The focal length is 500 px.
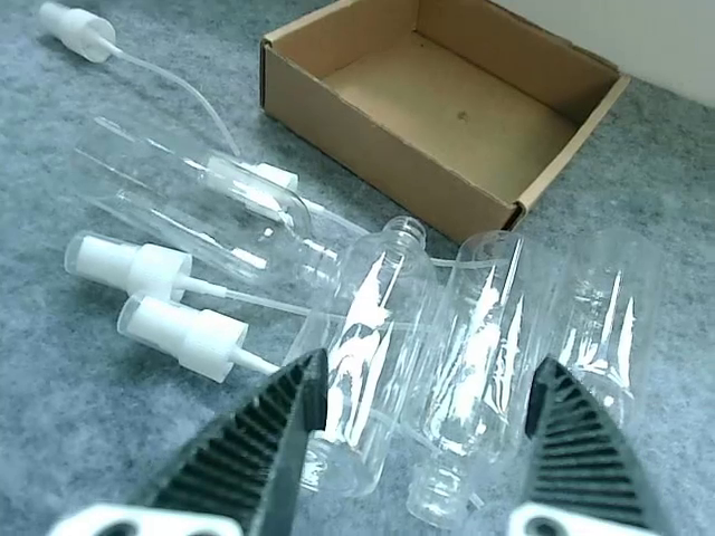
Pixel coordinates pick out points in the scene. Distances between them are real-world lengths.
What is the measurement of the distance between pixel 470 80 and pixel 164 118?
7.87 inches

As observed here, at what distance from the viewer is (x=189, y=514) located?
0.076 m

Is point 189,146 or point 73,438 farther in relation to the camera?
point 189,146

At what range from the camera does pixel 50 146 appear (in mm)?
242

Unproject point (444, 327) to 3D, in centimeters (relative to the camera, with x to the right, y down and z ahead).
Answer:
(3.3, 2.6, 22.2)

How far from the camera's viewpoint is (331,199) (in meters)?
0.257

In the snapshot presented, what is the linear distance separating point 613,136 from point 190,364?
0.303m

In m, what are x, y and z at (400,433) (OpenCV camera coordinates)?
(0.012, 0.063, 0.191)

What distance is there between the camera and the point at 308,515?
0.169 meters

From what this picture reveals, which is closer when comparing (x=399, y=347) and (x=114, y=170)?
(x=399, y=347)

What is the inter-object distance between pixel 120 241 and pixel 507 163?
0.702 feet

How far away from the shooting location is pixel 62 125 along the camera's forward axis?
0.825 ft

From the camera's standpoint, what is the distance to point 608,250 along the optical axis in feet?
0.895

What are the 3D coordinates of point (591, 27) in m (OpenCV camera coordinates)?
(0.167, -0.182, 0.381)

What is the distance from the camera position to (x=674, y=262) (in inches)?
10.90

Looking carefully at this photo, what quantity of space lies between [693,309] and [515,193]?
0.108 metres

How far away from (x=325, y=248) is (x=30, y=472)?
13.8 centimetres

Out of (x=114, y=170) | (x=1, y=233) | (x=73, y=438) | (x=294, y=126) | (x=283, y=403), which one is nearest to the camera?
(x=283, y=403)

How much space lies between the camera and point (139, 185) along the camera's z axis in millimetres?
238

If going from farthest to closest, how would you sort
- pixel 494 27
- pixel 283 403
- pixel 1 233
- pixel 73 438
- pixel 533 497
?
pixel 494 27
pixel 1 233
pixel 73 438
pixel 283 403
pixel 533 497

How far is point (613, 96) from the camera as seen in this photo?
287 mm

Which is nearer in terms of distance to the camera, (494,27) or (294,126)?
(294,126)

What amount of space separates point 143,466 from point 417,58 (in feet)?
0.976
